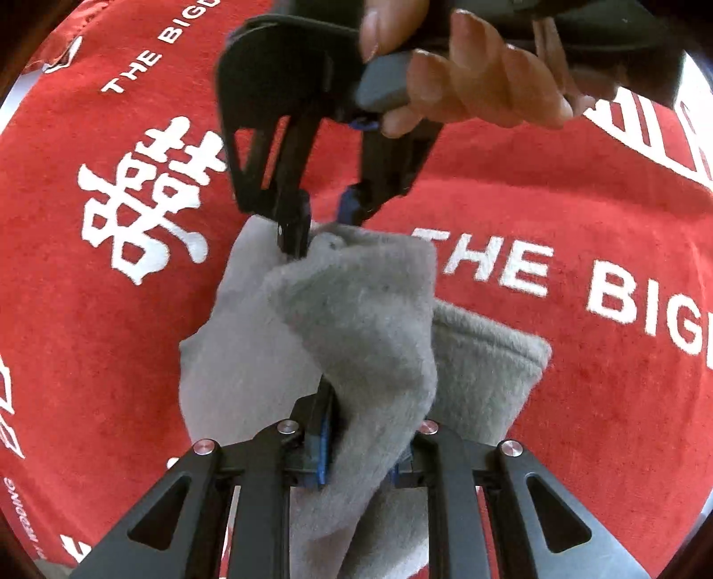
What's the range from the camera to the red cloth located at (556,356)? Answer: 5.2 in
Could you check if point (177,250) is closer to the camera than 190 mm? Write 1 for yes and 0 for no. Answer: 0
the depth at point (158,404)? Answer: 11.3 in
